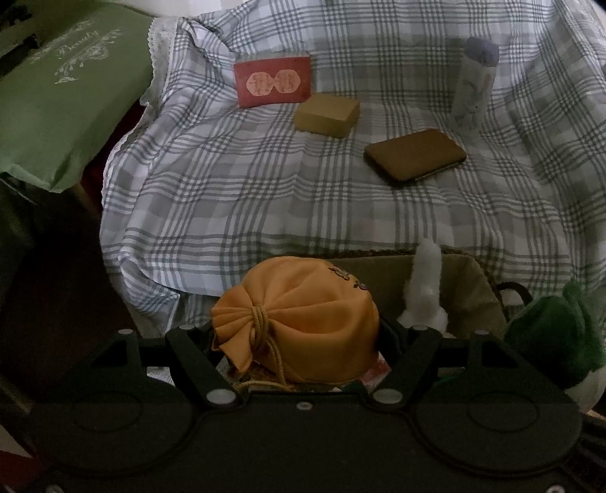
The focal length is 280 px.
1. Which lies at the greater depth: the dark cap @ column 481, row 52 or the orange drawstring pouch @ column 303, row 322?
dark cap
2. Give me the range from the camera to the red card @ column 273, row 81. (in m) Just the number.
0.454
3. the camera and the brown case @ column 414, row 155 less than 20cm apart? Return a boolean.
False
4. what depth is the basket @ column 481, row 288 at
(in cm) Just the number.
25.0
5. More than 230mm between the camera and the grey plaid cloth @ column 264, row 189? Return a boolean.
True
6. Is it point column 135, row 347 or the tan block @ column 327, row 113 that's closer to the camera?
point column 135, row 347
